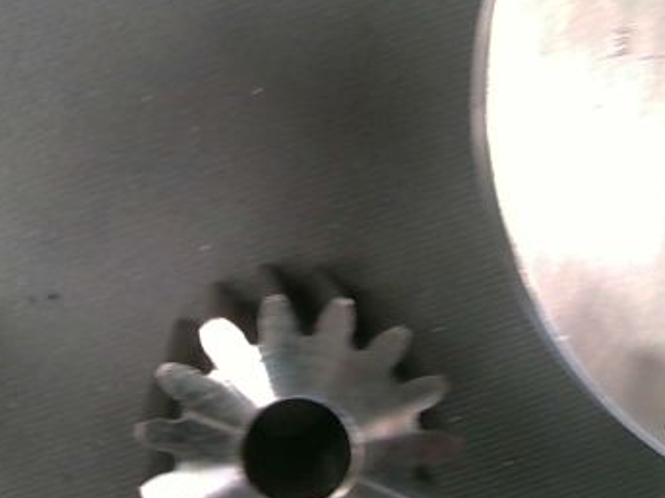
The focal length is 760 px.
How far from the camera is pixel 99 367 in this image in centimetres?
11.3

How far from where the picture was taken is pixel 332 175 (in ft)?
0.378

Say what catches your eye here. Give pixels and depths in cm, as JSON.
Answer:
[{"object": "loose gear", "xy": [295, 446], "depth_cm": 10.2}]

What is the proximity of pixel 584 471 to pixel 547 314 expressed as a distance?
0.029m

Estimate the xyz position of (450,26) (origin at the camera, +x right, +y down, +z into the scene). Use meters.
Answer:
(0.018, -0.034, 0.115)

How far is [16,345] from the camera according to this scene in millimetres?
111

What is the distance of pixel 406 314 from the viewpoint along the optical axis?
120 mm

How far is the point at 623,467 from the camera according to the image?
5.07 inches

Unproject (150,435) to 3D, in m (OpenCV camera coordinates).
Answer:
(-0.025, 0.025, 0.102)

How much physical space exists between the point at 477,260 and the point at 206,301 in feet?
0.138

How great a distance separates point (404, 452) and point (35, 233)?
0.062 metres

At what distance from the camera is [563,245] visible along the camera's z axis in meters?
0.116

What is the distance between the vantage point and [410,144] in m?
0.116

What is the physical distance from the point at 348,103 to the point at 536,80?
0.027 m

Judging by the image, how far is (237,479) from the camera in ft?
0.329
